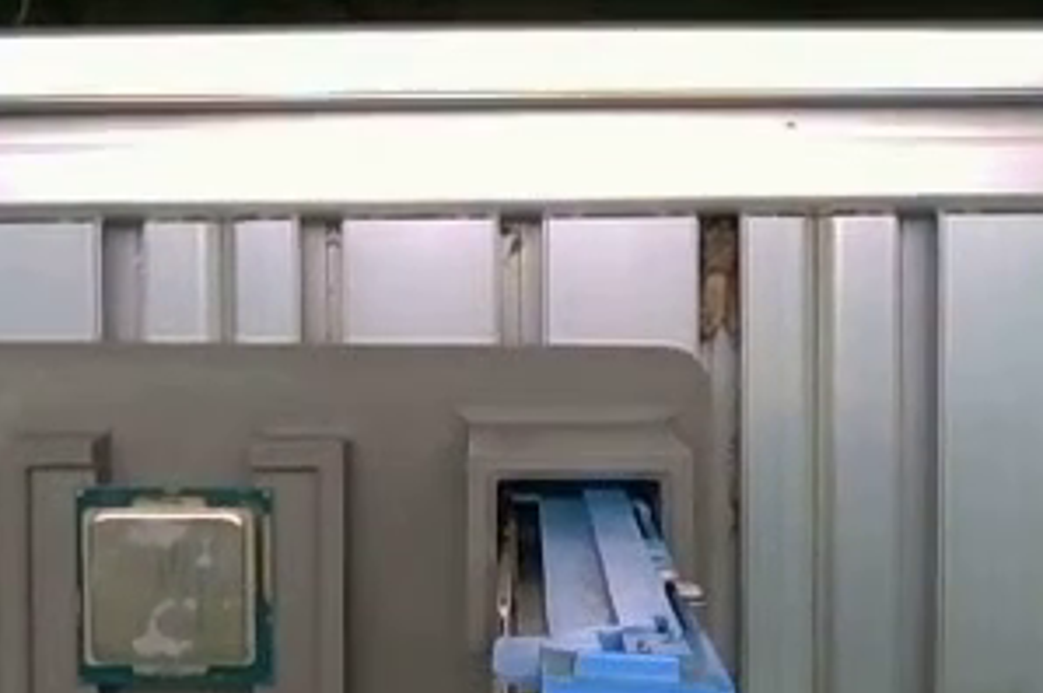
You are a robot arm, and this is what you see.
If someone accidentally deleted half the image and the part of the grey tray at pixel (355, 407) survived, which half went, left or right?
[A] right
[B] left
[A]
Of left or right, which half of the picture lacks the processor chip at pixel (169, 589)?
[A] right
[B] left
[A]
